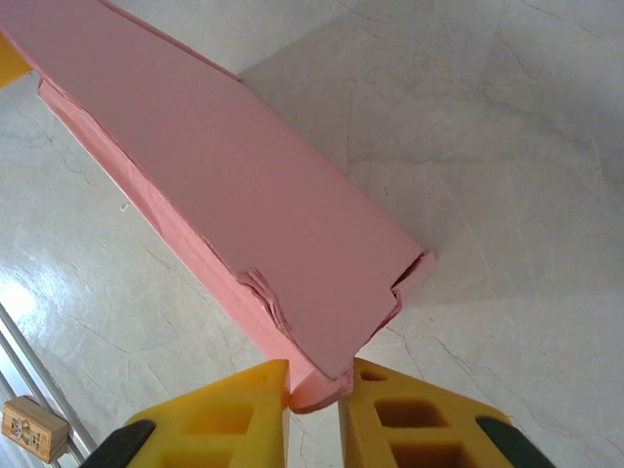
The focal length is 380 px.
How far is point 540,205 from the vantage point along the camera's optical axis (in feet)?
0.564

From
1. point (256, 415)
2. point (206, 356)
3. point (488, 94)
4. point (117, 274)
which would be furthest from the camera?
point (117, 274)

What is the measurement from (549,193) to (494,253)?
3.5 centimetres

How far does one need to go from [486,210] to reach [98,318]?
27.3 cm

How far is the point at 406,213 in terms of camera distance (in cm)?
19.5

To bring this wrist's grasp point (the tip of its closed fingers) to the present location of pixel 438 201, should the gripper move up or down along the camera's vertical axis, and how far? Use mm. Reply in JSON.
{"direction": "up", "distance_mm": 52}

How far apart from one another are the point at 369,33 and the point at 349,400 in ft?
0.604

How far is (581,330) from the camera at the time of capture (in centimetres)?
17.0

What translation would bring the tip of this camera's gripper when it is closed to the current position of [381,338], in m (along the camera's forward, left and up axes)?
(0.112, -0.038, -0.020)

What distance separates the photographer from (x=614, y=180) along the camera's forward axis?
0.161 metres

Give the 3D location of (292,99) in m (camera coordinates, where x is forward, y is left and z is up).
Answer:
(0.214, 0.009, 0.076)

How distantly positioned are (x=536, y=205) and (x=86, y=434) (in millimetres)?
352

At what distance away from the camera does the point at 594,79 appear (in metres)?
0.161

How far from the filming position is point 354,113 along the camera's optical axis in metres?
0.201

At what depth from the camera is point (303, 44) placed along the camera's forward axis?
0.209 m

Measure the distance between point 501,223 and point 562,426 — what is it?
9.8 cm

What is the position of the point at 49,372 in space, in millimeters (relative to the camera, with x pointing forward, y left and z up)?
(313, 213, -114)

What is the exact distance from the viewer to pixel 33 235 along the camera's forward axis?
307 mm

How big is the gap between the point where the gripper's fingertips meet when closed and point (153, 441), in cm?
4.3

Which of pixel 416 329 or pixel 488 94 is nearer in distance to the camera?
pixel 488 94

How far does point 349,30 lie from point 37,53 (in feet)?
0.486

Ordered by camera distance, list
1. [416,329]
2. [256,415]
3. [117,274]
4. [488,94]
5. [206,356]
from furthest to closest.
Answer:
[117,274] → [206,356] → [416,329] → [488,94] → [256,415]

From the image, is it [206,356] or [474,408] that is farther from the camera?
[206,356]

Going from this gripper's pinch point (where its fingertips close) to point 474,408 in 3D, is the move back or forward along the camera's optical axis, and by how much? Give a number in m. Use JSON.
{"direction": "back", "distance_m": 0.027}

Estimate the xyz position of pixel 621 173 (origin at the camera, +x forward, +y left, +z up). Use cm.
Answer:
(16.0, -13.2, 2.6)

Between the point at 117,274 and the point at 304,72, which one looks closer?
the point at 304,72

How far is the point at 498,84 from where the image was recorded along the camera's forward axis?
6.87 inches
